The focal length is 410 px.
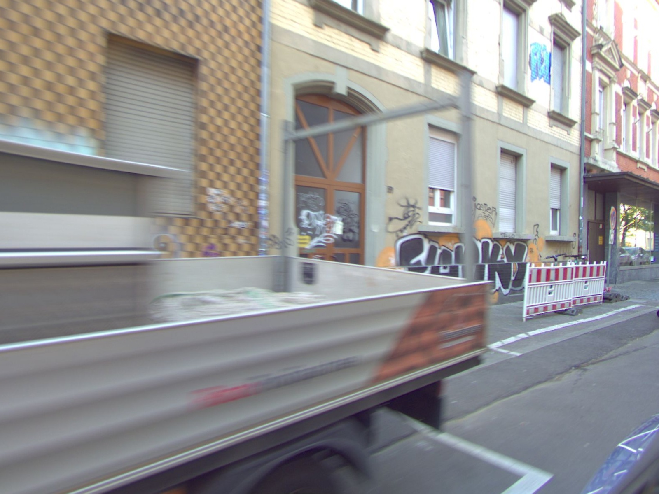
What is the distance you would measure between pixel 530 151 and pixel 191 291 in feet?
34.9

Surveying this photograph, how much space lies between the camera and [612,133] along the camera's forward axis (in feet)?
50.9

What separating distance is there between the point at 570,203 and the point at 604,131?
443cm

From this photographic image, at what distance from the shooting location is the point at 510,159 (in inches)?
428

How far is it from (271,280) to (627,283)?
1670 centimetres

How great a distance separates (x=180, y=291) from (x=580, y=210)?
45.5 ft

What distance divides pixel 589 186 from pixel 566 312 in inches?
264

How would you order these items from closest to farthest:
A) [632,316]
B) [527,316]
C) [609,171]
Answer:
[527,316], [632,316], [609,171]

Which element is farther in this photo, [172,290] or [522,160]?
[522,160]

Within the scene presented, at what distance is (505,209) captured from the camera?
10.9 m

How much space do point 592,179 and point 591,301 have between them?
5055 mm

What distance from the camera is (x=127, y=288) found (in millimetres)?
3021

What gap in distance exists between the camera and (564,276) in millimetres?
8997

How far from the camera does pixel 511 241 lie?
10.8 metres

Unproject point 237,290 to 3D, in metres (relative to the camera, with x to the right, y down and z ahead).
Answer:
(-0.84, 0.38, 3.67)

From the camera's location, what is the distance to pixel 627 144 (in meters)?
17.4

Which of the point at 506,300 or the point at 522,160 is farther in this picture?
the point at 522,160

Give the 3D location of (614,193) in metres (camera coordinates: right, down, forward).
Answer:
(10.69, -1.96, 16.20)

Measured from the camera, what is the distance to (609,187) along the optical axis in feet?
51.5

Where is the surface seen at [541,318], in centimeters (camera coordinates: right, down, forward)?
(405, 133, 820)

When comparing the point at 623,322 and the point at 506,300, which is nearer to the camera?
the point at 623,322

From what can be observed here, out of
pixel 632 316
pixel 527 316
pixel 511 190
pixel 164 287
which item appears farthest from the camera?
pixel 511 190

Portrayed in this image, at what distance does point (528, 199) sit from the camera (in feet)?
37.0
